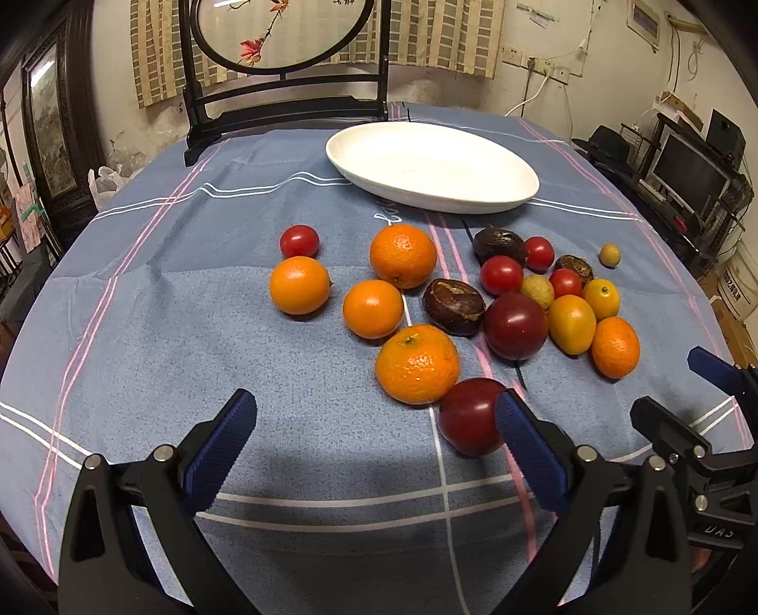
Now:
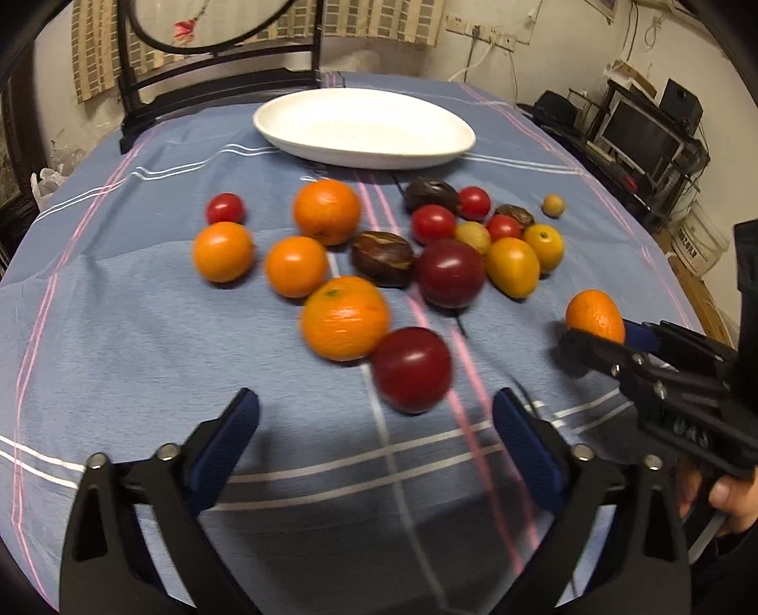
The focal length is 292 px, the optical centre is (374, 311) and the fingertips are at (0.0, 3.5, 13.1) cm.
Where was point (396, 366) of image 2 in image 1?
[462, 413]
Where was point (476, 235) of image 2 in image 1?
[542, 290]
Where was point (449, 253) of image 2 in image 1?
[517, 308]
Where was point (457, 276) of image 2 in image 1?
[524, 331]
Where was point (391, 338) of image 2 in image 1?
[460, 386]
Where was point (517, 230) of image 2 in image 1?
[578, 285]
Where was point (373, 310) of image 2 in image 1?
[446, 360]
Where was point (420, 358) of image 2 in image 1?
[485, 407]
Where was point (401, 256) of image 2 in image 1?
[473, 307]
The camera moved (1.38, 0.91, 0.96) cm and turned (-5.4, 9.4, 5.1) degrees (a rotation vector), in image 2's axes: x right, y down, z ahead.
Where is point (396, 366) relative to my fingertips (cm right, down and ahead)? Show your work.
Match in image 1: (462, 413)
Lens distortion: too large to triangulate
Estimated depth ≈ 11.6 cm
Right of the camera = (x - centre x) · depth / focal length = (396 - 374) · 11.6 / 292 = 0.9 cm
Down from the camera = (y - centre y) · depth / focal length = (366 - 311) · 11.6 / 292 = 2.2 cm
From the fingertips = (right, down, depth) - fingertips = (0.9, 2.2, 11.6) - (0.0, 3.5, 13.1) = (0.9, -1.3, -1.5) cm
Between the fingers? maybe
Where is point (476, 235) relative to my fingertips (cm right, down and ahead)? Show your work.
Match in image 1: (542, 290)
Lens distortion: large, but it mostly cancels out here
With the camera's turn undone = (542, 290) rotated by (5.4, -9.4, -5.1) degrees = (481, 253)
Parallax in y = 253 - 235 = 18 px
Pixels from centre = 253 - 311 = -58 px
Depth = (focal length · move down - pixels from centre · move ahead) / parallax = (292 · 0.91 - (-58) · 0.96) / 18 = (265.72 - (-55.68)) / 18 = 321.4 / 18 = 17.9 cm
Right of the camera ≈ 6.7 cm
Down from the camera ≈ -5.0 cm
From the fingertips = (right, down, depth) - fingertips = (6.7, -5.0, 17.9) - (0.0, 3.5, 13.1) = (6.7, -8.5, 4.8) cm
Between the fingers? no
